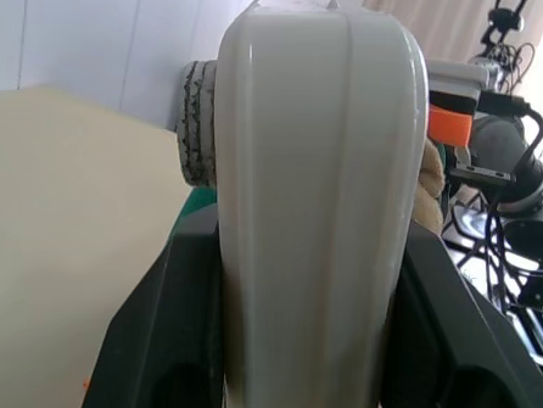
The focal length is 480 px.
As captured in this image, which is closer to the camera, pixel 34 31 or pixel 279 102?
pixel 279 102

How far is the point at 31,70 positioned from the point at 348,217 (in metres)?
0.868

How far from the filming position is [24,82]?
791 mm

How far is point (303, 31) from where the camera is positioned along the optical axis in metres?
0.063

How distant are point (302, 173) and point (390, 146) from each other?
12mm

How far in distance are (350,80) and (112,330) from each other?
4.4 cm

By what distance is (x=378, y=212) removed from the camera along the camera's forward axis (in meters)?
0.064

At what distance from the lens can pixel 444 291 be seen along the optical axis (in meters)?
0.065

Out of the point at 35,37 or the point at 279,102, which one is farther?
the point at 35,37

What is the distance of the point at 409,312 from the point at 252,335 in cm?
2.2

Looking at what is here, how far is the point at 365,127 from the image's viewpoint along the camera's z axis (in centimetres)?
6.2

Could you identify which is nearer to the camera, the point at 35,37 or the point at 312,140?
the point at 312,140

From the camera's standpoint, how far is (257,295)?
67 mm

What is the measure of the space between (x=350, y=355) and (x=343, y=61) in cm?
4.1

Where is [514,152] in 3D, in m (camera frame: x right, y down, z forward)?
(0.191, -0.040, 0.380)

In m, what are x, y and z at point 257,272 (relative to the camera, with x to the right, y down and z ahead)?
(-0.002, 0.009, 0.066)

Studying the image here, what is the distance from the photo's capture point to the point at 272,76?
0.062 metres

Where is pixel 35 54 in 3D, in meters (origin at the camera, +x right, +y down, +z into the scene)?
(-0.397, -0.253, 0.787)

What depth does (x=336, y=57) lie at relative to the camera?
0.063m

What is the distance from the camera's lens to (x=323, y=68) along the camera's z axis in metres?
0.062
